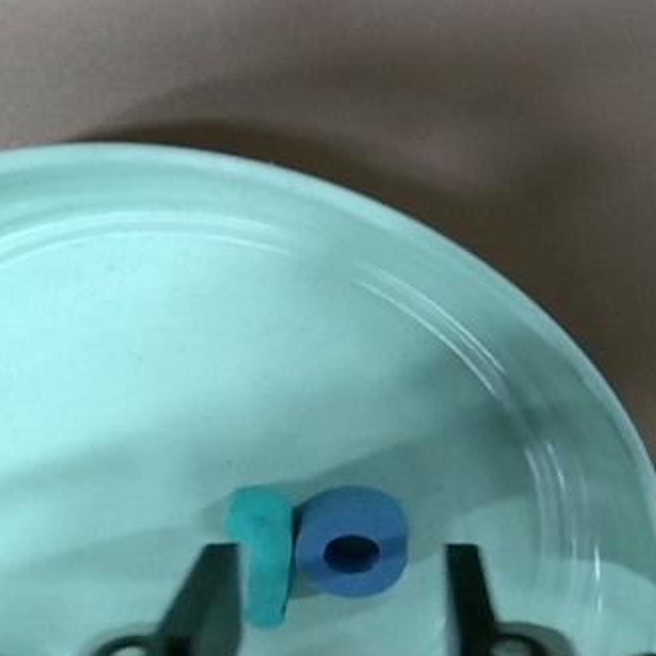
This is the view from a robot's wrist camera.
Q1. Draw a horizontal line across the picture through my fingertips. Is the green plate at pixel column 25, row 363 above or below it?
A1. above

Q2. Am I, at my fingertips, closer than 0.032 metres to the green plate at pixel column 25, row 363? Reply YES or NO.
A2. NO

